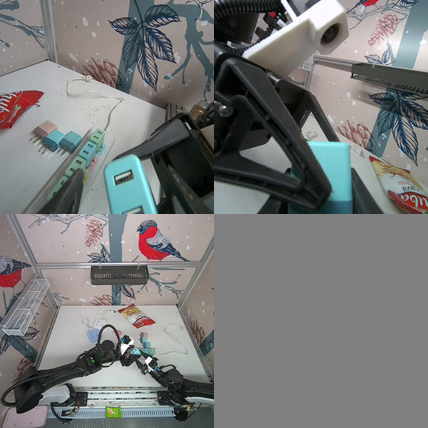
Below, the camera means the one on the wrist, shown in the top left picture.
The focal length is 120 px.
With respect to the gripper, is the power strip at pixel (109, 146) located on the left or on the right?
Confirmed: left.
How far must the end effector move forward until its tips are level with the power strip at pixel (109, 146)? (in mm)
Roughly 200 mm ahead of the tips.
